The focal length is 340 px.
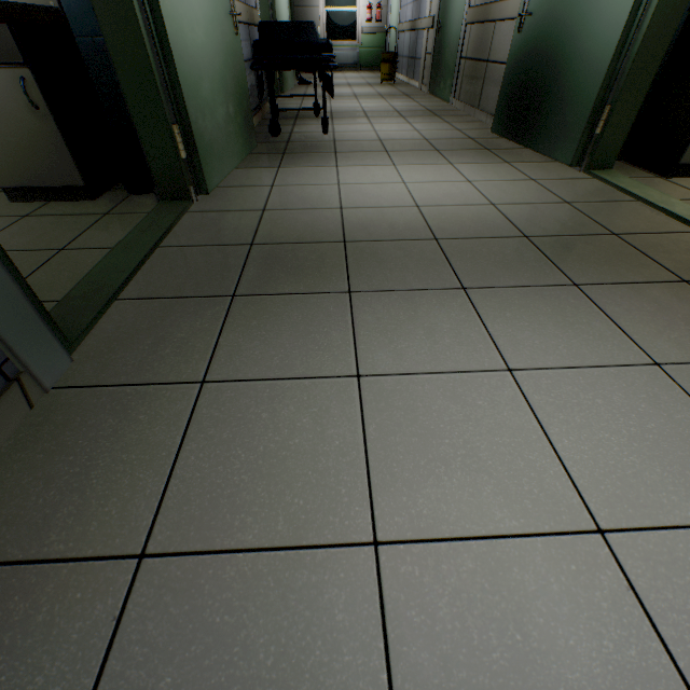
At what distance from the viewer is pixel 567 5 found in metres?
2.68

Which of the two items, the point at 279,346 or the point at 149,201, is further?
the point at 149,201

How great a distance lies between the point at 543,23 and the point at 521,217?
2.20 m

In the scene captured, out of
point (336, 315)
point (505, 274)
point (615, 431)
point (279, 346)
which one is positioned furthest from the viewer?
point (505, 274)

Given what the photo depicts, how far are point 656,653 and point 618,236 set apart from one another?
1.96 m

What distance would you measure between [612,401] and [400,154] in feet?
9.87

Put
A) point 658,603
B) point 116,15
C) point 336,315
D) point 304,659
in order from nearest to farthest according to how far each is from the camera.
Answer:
point 304,659, point 658,603, point 336,315, point 116,15

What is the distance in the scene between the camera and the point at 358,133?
4.06 metres

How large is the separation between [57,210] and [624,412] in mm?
3159

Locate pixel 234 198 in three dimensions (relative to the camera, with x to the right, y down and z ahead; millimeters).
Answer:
(-768, -1016, 2398)

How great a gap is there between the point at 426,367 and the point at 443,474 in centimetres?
38

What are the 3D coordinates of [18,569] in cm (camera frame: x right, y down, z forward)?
(-68, 47, 72)

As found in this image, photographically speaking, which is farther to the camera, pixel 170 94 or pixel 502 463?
pixel 170 94

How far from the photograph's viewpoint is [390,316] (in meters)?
1.37

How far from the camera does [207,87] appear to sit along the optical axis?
2311 mm

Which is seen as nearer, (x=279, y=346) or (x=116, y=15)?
(x=279, y=346)

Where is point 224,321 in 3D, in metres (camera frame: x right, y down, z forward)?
(-0.47, -0.09, 1.35)

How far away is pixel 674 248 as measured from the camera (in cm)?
179

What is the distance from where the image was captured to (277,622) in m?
0.65

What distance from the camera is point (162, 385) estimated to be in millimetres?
1102

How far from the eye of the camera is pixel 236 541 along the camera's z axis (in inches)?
29.8

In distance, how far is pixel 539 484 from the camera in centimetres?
85

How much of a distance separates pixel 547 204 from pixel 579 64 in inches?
52.5
